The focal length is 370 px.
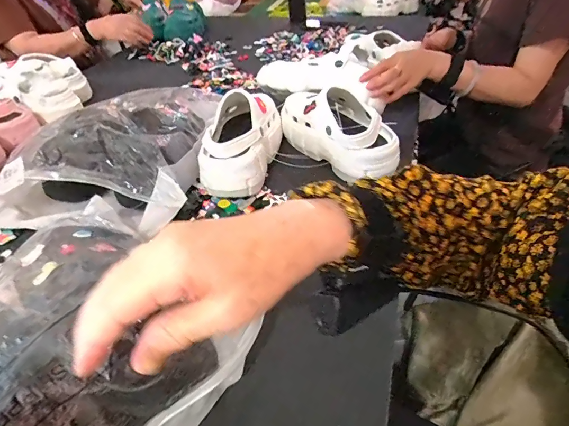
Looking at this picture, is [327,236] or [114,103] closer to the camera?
[327,236]

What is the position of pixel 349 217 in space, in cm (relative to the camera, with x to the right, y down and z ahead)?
(4.0, 0.3, 22.6)

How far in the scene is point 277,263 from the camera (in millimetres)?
201

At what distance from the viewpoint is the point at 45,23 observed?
1298mm

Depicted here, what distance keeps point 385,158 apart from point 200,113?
361 mm

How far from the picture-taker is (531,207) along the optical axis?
0.265 metres

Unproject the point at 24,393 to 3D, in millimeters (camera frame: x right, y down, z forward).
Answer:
(-166, 116, 244)

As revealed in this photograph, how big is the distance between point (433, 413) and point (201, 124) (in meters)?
0.733

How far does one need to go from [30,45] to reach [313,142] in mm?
1183

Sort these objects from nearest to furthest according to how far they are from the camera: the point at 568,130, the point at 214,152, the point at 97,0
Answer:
the point at 214,152
the point at 568,130
the point at 97,0

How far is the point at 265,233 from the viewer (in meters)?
0.204

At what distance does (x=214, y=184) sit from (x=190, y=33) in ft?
2.991

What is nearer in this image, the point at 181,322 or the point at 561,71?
the point at 181,322

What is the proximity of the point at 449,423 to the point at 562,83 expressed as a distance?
71.9cm

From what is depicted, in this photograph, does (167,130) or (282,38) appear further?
(282,38)

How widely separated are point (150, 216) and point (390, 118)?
0.578m

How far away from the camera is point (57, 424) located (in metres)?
0.253

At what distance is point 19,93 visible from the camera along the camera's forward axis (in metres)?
0.798

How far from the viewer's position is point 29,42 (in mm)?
1265

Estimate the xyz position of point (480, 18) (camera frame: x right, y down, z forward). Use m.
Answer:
(0.467, -0.464, 0.864)

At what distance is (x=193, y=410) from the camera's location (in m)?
0.313

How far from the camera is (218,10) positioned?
2369 mm

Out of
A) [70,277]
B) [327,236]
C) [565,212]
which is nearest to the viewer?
[327,236]
